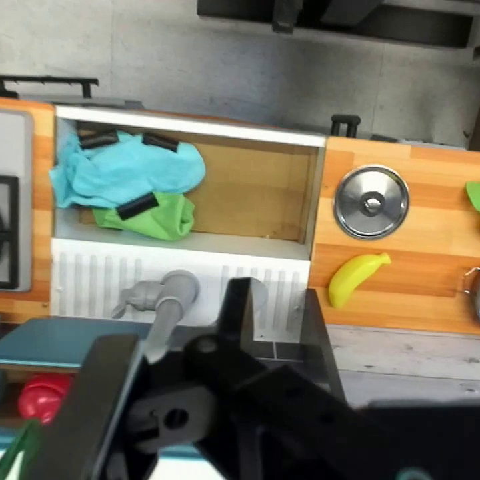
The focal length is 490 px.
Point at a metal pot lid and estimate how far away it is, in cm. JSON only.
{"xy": [371, 199], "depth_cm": 62.0}
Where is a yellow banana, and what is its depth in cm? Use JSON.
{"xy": [359, 269], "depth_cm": 62.8}
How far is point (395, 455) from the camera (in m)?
0.071
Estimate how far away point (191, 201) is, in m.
0.692
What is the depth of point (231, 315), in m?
0.127
